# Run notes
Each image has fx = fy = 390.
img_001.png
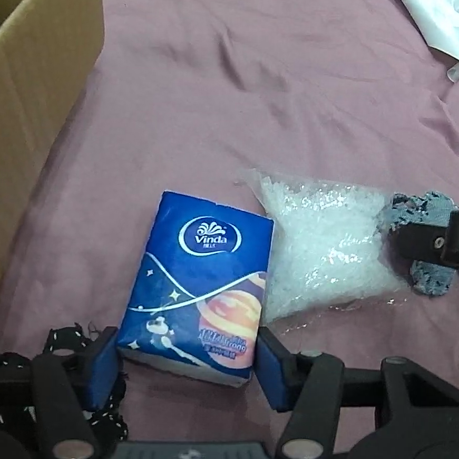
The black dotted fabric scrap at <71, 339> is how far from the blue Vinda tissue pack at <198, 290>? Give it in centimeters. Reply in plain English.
The estimated distance from the black dotted fabric scrap at <71, 339> to the blue Vinda tissue pack at <198, 290> is 5.7 cm.
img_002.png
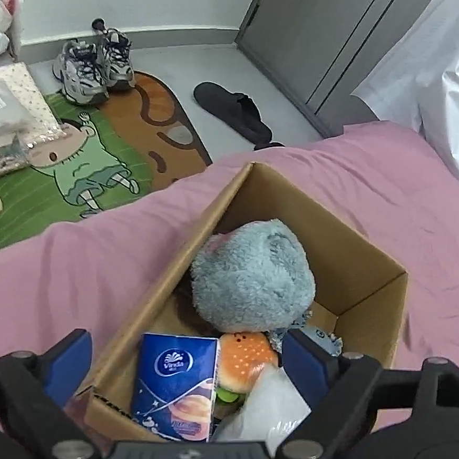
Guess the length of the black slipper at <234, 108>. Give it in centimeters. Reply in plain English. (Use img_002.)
Judging from the image, the black slipper at <234, 108> is about 28.4 cm long.
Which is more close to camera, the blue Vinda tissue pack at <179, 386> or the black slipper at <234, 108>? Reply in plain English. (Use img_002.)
Depth-wise, of the blue Vinda tissue pack at <179, 386> and the black slipper at <234, 108>, the nearer is the blue Vinda tissue pack.
